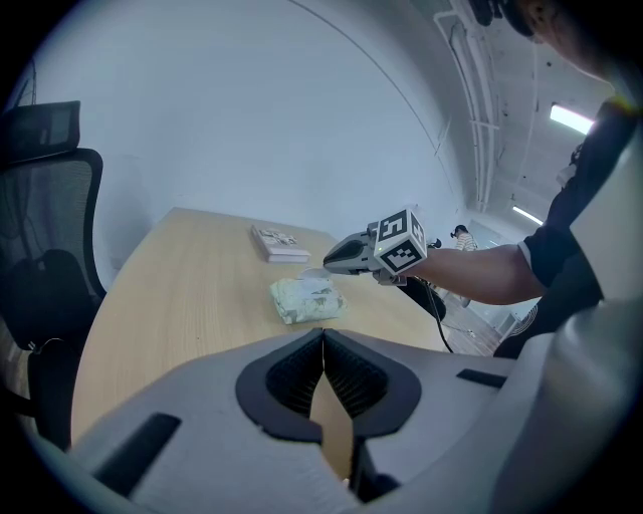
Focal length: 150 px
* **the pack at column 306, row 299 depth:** 0.31 m
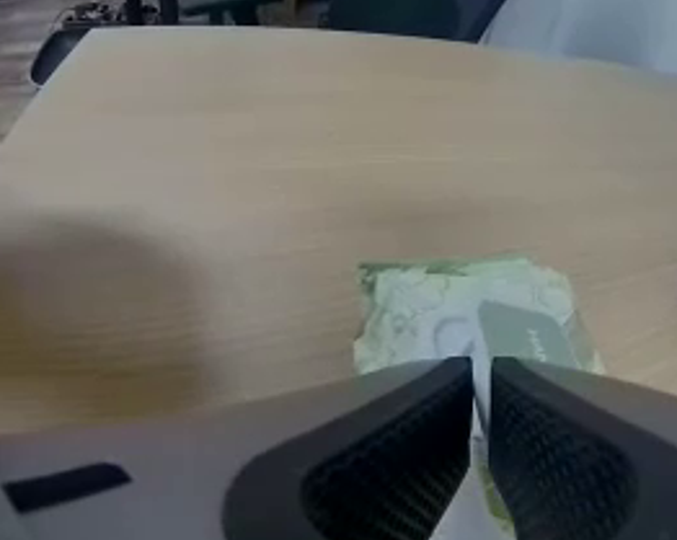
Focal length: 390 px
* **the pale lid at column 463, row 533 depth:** 0.16 m
